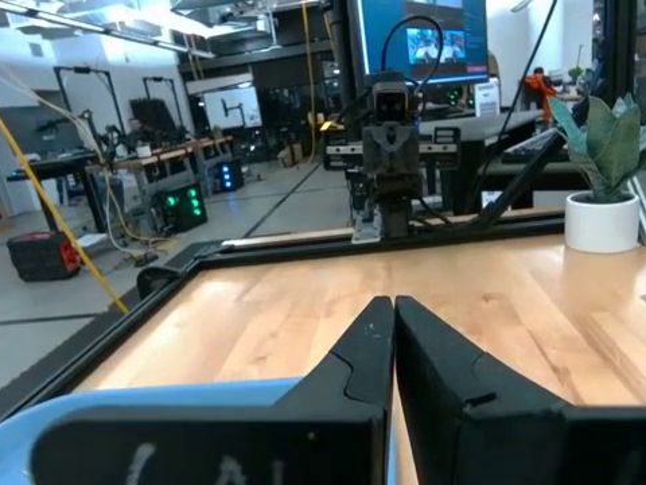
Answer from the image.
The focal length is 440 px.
Tell me the distance from the camera to the point at [384, 181]. [centimetres]
72.4 centimetres
Tell me the distance from the camera to the point at [413, 147]. [centimetres]
54.2 centimetres
Tell me the distance from the camera to the point at [501, 232]. [centimetres]
72.8 centimetres
Tell me the distance from the camera to the point at [416, 237]. [centimetres]
75.8 centimetres
Tell me the distance from the camera to the point at [415, 344]. [centimetres]
8.4 centimetres
Tell me the distance from the camera to the point at [392, 336]. [centimetres]
8.2 centimetres
